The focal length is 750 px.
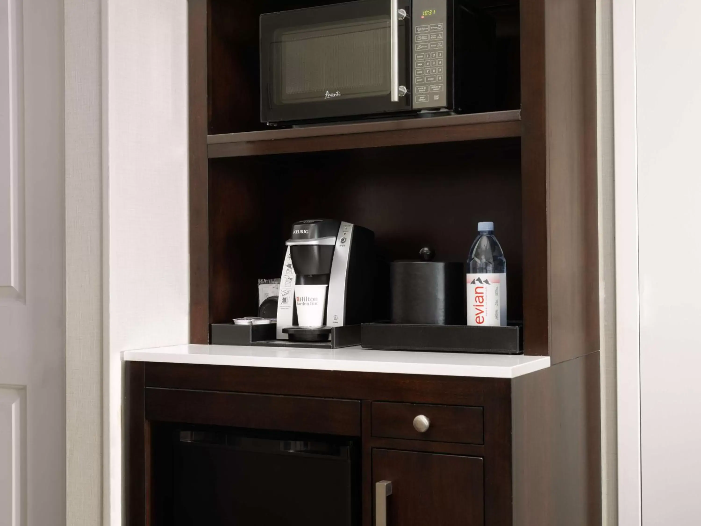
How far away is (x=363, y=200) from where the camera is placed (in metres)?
1.98

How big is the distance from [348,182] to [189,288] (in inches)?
20.6

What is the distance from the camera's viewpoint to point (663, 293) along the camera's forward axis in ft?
5.64

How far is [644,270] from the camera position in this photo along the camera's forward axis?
1.74m

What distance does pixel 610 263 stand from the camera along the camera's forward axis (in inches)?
69.4

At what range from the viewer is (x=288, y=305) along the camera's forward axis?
1738 mm

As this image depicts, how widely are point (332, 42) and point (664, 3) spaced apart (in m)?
0.78

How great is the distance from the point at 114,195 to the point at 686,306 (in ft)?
4.22

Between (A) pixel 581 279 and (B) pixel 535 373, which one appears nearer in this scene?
(B) pixel 535 373

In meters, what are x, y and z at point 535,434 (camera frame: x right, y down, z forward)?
(0.34, 0.31, 1.35)

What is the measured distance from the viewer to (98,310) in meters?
1.54

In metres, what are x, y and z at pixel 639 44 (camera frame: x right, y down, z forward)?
(0.68, -0.51, 1.74)

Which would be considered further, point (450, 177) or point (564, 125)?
point (450, 177)

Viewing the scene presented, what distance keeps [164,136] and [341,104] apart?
41cm

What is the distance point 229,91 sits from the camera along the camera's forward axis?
1.82 metres

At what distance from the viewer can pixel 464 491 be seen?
1.28 m

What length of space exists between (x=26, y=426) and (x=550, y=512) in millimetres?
1131

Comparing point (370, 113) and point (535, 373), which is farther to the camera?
point (370, 113)

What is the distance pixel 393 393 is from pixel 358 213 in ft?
2.47

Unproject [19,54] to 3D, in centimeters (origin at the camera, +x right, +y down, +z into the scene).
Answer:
(-74, -47, 168)

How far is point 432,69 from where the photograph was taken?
1528mm
